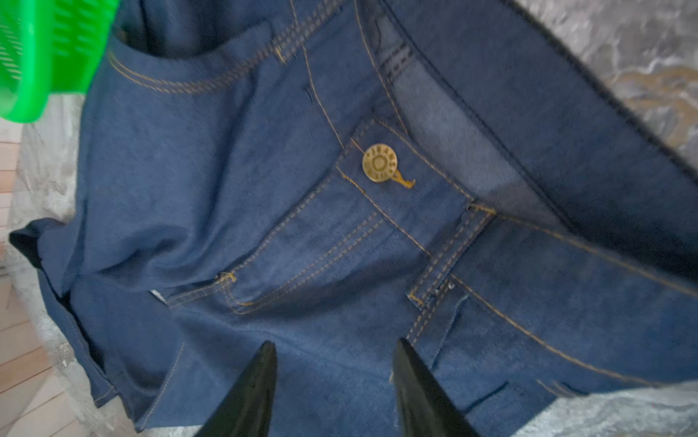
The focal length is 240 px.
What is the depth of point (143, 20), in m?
0.15
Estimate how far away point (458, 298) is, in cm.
13.2
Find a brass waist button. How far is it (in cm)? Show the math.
Position in the image: (379, 162)
Edge pixels: (371, 180), (397, 162)
Size in pixels = sqrt((397 - 371)**2 + (180 - 162)**2) = 32 px
Physical size ~ 1.8 cm
Distance = focal length * physical size / size in pixels = 240 * 1.8 / 32 = 13.5 cm
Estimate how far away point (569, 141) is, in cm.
11.5
